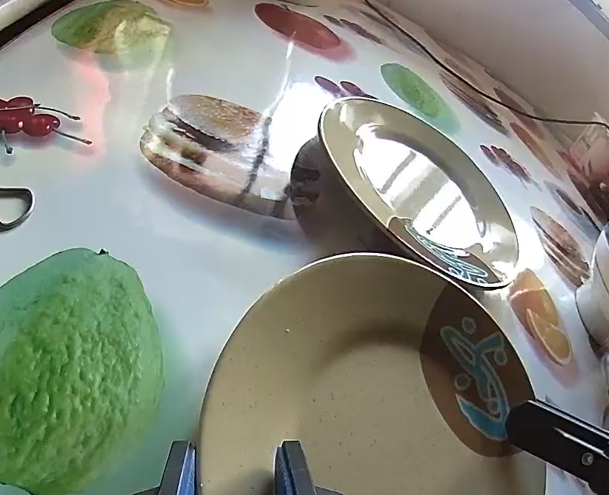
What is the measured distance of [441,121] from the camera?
386mm

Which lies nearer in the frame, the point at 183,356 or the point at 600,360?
the point at 183,356

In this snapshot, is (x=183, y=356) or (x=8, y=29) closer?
(x=183, y=356)

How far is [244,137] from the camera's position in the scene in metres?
0.238

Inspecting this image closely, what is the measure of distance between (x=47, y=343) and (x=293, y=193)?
138mm

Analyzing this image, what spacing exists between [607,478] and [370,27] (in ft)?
1.634

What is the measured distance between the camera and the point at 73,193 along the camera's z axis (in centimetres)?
16.9

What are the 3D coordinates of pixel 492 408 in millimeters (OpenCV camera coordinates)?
(80, 62, 167)

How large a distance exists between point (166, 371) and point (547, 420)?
0.145 metres

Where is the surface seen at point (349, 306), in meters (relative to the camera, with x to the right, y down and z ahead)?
(0.016, 0.020, 0.156)

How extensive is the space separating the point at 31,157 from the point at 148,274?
80mm

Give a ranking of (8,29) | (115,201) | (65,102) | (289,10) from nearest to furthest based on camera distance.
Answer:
1. (115,201)
2. (65,102)
3. (8,29)
4. (289,10)

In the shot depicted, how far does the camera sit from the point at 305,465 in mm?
100

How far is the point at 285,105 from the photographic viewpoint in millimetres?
276

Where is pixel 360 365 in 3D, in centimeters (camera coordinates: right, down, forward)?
(2.0, 4.1, 15.4)

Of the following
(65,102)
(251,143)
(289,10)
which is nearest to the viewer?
(65,102)

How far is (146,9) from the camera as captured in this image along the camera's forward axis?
29.2cm

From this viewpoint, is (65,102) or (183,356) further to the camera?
(65,102)

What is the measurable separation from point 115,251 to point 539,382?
0.239m

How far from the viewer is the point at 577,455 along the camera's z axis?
0.438ft

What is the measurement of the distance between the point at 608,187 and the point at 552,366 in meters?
0.425

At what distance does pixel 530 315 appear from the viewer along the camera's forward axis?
271 millimetres

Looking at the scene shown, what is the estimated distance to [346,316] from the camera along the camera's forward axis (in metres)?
0.154
